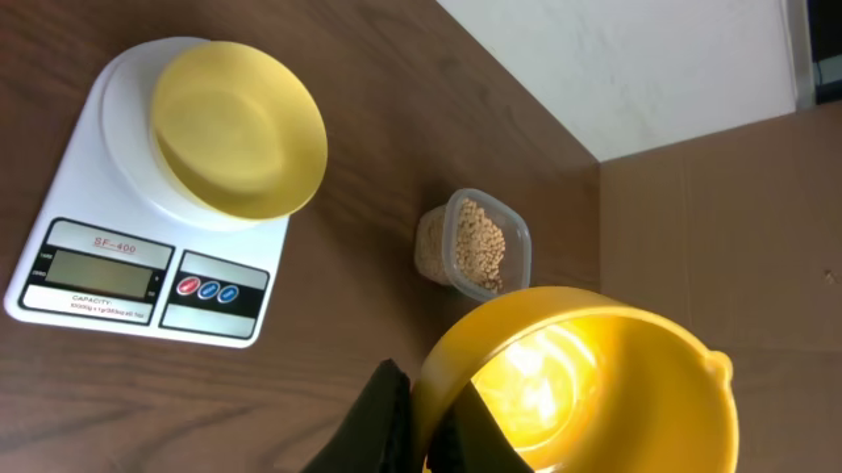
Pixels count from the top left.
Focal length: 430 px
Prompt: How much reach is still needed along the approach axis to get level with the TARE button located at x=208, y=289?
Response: 19.1 cm.

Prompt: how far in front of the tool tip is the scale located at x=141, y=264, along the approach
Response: 17.2 cm.

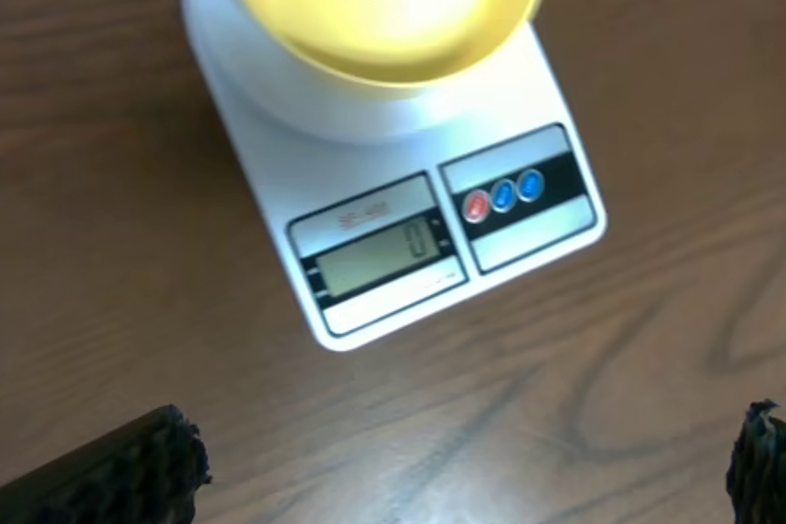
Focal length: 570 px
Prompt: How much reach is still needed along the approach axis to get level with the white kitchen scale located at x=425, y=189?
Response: 17.4 cm.

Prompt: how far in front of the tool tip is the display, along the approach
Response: 16.0 cm.

